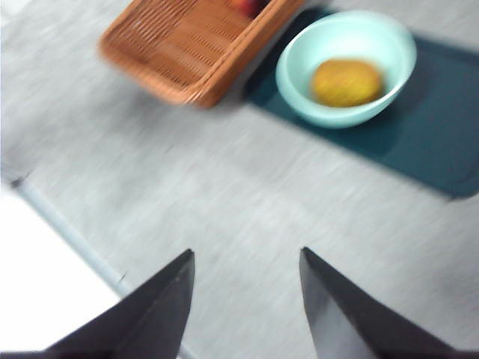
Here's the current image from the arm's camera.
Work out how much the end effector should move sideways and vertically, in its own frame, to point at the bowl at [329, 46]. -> Move the gripper 9.1 centimetres right and 7.3 centimetres up.
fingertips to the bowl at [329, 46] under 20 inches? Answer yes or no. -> yes
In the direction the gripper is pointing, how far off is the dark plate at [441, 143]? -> 20.6 centimetres more.
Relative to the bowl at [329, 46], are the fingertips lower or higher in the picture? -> In the picture, the fingertips appear lower than the bowl at [329, 46].
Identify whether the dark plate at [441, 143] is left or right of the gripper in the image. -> Right, as far as I can tell.
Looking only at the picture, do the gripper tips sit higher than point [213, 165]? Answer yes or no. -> No.
